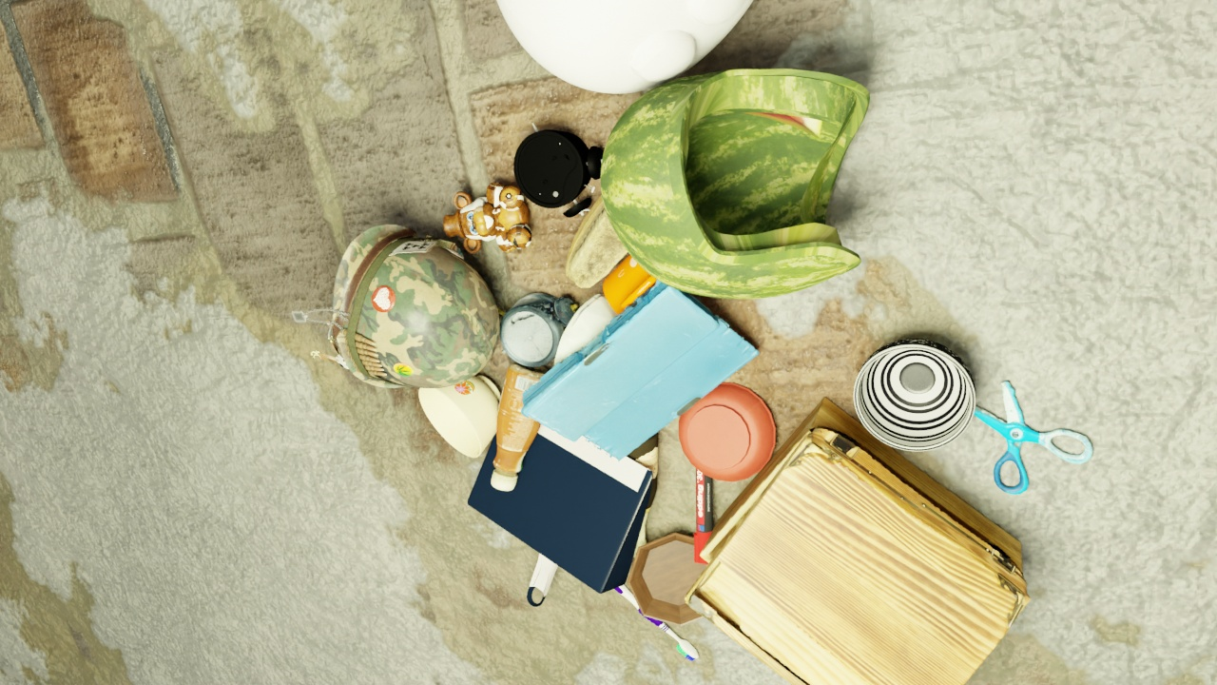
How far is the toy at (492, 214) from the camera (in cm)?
106.8
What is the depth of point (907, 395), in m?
0.898
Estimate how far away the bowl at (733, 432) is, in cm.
104.3
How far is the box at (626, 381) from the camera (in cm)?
99.4
